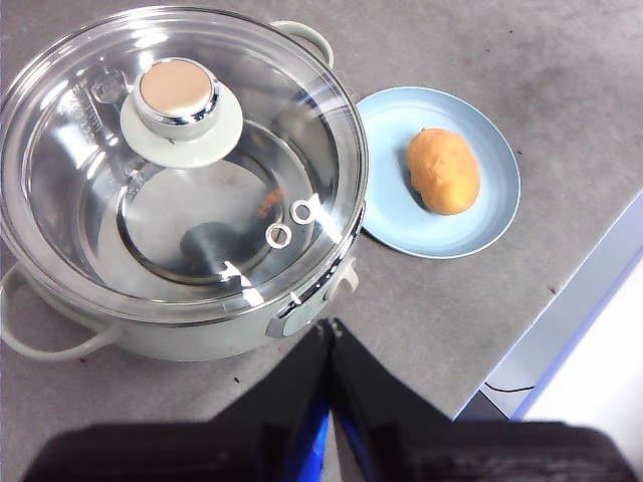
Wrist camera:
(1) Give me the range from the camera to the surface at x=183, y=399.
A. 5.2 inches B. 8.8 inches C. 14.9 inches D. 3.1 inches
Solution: C
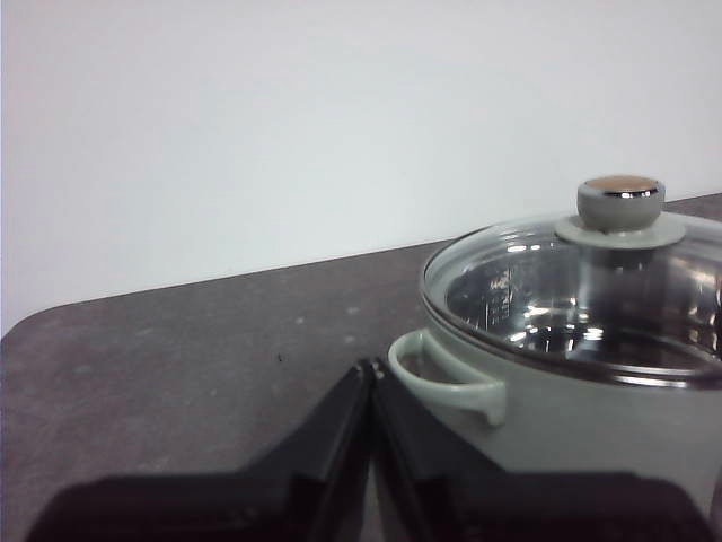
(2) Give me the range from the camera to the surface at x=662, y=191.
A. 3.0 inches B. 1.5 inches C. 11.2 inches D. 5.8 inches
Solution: C
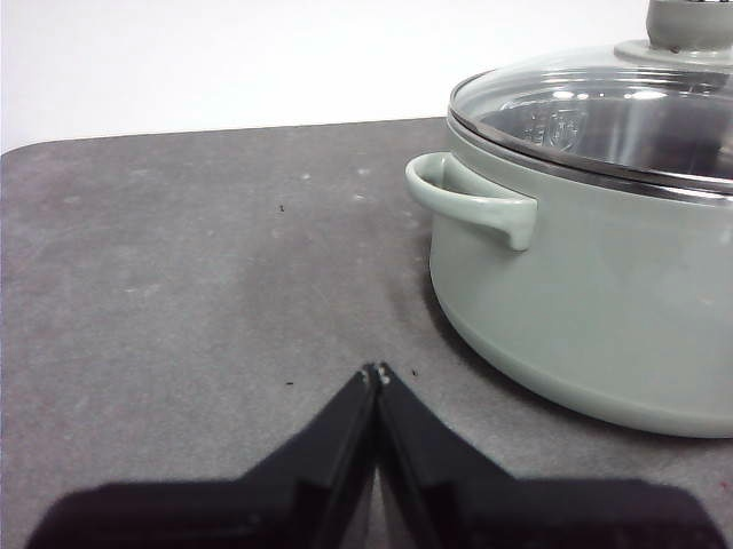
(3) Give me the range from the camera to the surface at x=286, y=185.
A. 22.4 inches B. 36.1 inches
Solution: A
